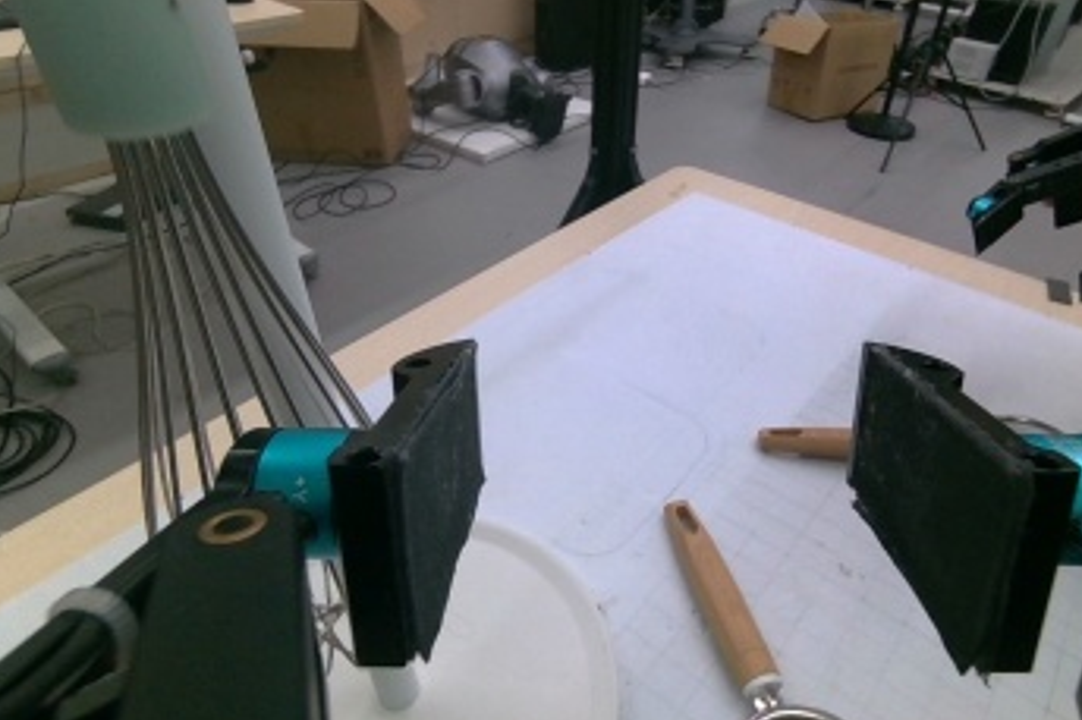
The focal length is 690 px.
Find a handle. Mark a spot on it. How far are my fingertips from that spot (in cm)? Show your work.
Where the fingertips would meet: at (659, 402), depth ≈ 11.4 cm
Handle: at (725, 605), depth ≈ 35.6 cm
Ahead = object depth - fingertip depth = 35.6 - 11.4 = 24.2 cm
Right of the fingertips ≈ 5.5 cm
Down from the fingertips ≈ 12.2 cm
Distance = sqrt(ahead^2 + right^2 + down^2) = sqrt(24.2^2 + 5.5^2 + 12.2^2) = 27.7 cm
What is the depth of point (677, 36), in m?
3.54
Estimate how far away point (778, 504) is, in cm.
43.6
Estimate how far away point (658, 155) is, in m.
2.58
